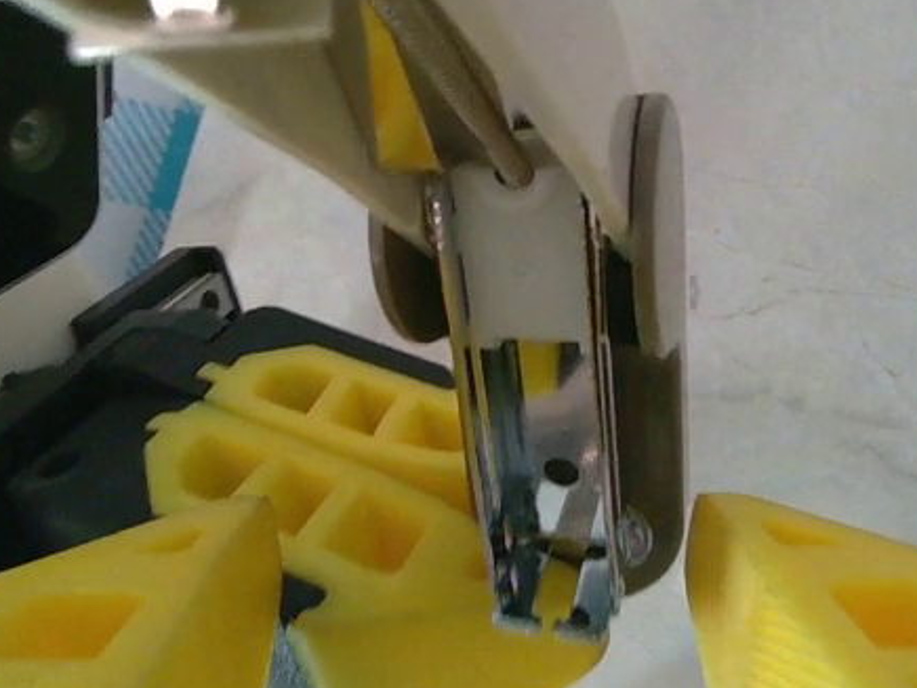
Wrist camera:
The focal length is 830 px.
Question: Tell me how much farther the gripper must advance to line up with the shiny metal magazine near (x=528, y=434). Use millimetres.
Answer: About 5 millimeters

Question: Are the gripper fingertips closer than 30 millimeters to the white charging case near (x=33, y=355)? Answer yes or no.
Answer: Not visible

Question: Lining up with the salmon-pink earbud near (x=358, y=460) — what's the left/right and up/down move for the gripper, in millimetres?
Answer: Salmon-pink earbud not found

